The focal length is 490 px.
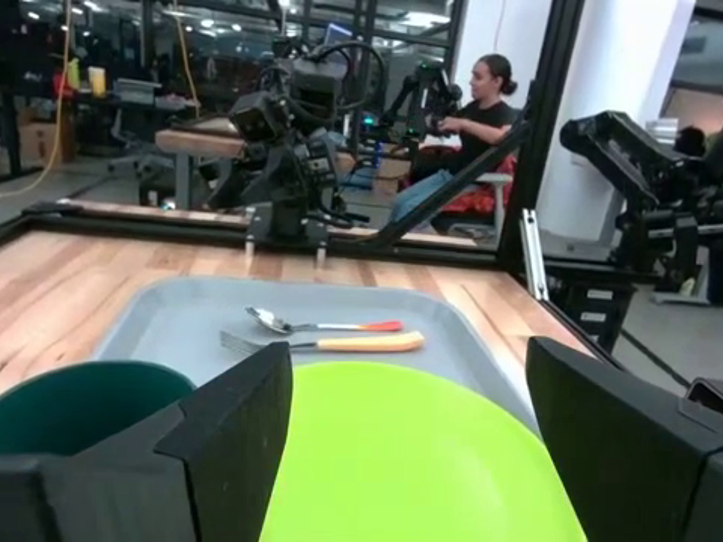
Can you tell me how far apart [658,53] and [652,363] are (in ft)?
7.75

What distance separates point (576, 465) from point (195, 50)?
15.607ft

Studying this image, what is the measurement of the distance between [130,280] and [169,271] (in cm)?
5.7

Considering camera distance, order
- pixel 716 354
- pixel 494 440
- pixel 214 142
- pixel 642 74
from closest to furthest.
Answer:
pixel 494 440
pixel 214 142
pixel 716 354
pixel 642 74

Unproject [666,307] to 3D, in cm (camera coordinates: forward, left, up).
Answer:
(340.5, -215.2, -26.0)

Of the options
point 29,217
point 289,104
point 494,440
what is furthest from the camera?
point 29,217

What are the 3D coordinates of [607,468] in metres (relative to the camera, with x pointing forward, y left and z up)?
(0.077, -0.039, -0.032)

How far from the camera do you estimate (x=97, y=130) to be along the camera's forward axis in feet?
14.62

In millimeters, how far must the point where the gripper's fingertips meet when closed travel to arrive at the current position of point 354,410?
277

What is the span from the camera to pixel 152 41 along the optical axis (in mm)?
4103

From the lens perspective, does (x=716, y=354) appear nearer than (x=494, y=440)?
No

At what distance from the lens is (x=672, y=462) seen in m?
0.06

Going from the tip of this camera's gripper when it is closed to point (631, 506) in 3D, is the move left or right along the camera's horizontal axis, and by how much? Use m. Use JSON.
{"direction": "right", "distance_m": 0.029}

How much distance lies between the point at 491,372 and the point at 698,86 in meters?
4.74

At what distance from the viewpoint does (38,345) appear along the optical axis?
1.432 feet

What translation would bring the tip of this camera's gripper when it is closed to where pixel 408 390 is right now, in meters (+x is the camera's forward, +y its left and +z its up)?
(0.279, -0.027, -0.076)

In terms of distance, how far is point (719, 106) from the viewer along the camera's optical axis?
13.274 feet

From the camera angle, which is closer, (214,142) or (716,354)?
(214,142)

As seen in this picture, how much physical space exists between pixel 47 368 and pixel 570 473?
1.458 ft

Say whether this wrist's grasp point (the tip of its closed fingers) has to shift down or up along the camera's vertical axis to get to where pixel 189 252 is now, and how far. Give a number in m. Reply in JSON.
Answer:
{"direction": "up", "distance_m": 0.048}

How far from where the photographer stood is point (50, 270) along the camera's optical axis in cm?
58.6

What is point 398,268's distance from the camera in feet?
2.53

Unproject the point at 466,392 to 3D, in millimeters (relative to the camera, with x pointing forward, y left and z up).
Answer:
(390, -84, -97)

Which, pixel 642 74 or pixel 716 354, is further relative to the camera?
pixel 642 74

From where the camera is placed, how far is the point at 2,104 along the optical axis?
158.51 inches

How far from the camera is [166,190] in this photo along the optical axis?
2.83 metres

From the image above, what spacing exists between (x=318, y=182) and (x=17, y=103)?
188.40 inches
